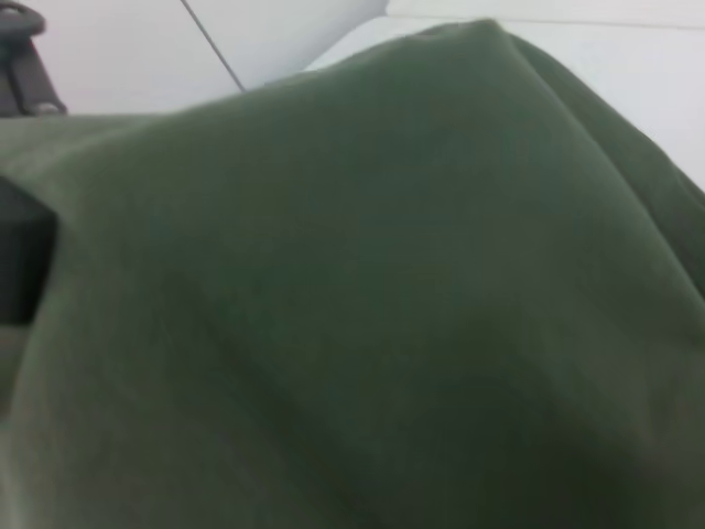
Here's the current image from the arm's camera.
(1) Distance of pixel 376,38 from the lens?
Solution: Approximately 0.645 metres.
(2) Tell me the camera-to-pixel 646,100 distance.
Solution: Approximately 0.375 metres.
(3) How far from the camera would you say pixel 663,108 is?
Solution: Approximately 0.362 metres.
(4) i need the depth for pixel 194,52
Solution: Approximately 0.643 metres.
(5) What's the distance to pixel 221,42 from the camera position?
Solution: Approximately 0.652 metres.
